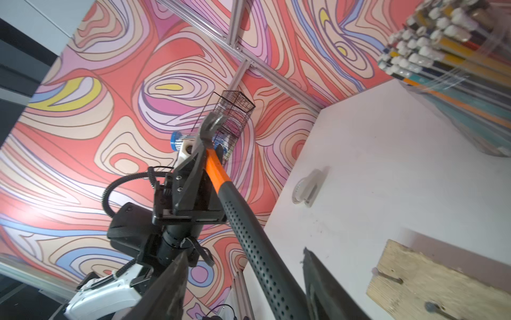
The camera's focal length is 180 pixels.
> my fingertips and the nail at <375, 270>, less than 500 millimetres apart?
yes
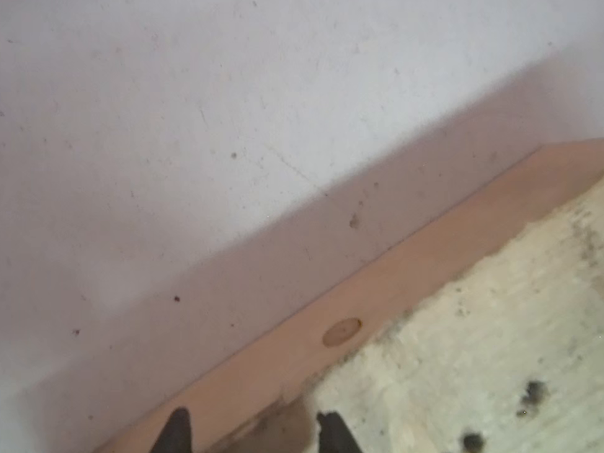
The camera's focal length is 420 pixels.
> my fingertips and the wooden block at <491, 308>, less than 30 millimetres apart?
no
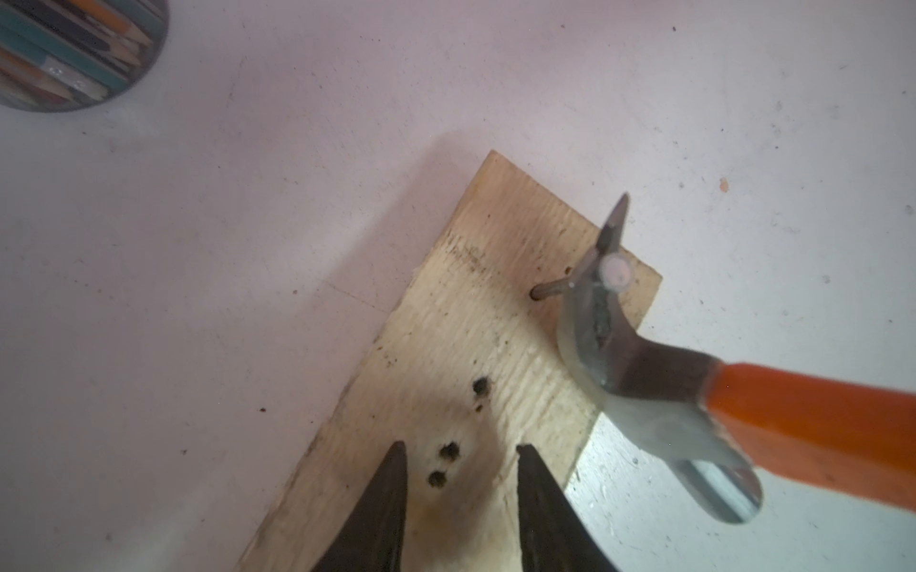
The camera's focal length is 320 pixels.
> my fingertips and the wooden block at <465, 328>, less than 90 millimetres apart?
yes
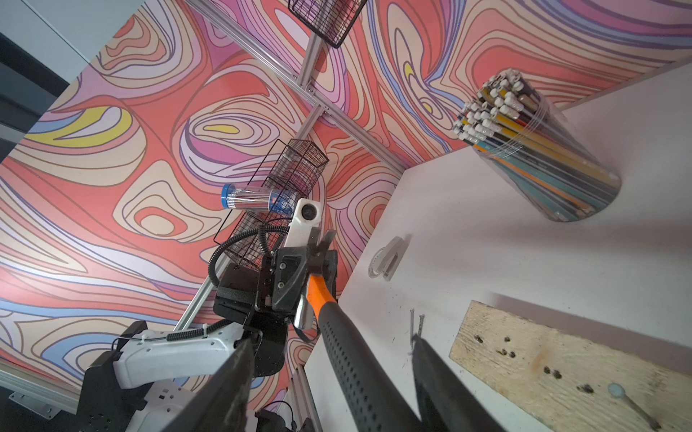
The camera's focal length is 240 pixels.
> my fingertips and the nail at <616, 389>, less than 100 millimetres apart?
no
